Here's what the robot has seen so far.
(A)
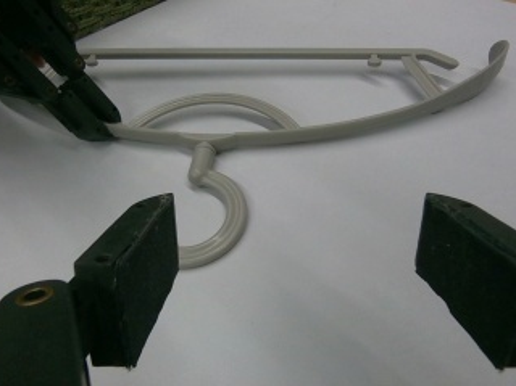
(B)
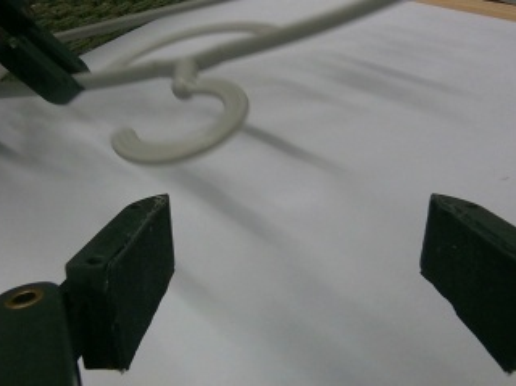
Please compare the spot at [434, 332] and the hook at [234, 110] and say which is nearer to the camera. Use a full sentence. Checking the spot at [434, 332] against the hook at [234, 110], the one with less depth is the spot at [434, 332].
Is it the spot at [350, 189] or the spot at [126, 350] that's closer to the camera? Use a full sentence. In this photo, of the spot at [350, 189] and the spot at [126, 350], the one closer to the camera is the spot at [126, 350].
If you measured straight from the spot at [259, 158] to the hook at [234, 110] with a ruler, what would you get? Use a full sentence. The distance of the spot at [259, 158] from the hook at [234, 110] is about 0.062m.
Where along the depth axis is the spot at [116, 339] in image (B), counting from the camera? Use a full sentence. Relative to the camera, the spot at [116, 339] in image (B) sits at a depth of 0.068m.
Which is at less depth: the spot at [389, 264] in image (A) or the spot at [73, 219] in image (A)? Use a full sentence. Between the spot at [389, 264] in image (A) and the spot at [73, 219] in image (A), the lens is nearest to the spot at [389, 264] in image (A).
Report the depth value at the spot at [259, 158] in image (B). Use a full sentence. As far as I can tell, the spot at [259, 158] in image (B) is 0.245m from the camera.
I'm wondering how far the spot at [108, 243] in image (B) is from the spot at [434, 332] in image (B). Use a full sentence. The spot at [108, 243] in image (B) lies at a distance from the spot at [434, 332] in image (B) of about 0.150m.
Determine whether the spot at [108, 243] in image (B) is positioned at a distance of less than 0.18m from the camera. Yes
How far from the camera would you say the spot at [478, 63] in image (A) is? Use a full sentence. The estimated depth of the spot at [478, 63] in image (A) from the camera is 0.273m.
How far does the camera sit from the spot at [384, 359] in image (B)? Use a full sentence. From the lens, the spot at [384, 359] in image (B) is about 0.152m away.
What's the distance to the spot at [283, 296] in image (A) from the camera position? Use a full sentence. Along the camera's viewing axis, the spot at [283, 296] in image (A) is 0.166m out.
